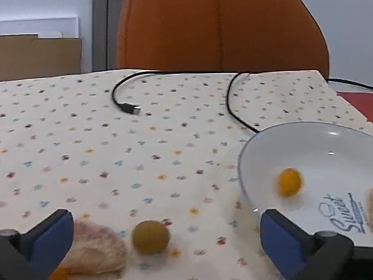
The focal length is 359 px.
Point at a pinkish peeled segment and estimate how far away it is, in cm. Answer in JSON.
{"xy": [98, 249], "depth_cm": 22.9}
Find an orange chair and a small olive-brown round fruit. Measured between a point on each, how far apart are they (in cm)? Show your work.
Orange chair: at (221, 26), depth ≈ 67.7 cm
Small olive-brown round fruit: at (151, 236), depth ≈ 23.9 cm
Difference in the image plane ≈ 30.0 cm
Depth difference = 67.7 - 23.9 = 43.8 cm
Distance = √(difference in the image plane² + depth difference²) = √(30.0² + 43.8²) = 53.1 cm
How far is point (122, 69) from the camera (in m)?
0.525
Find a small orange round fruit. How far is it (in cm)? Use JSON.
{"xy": [290, 182], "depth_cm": 29.3}
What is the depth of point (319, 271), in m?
0.075
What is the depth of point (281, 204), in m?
0.290
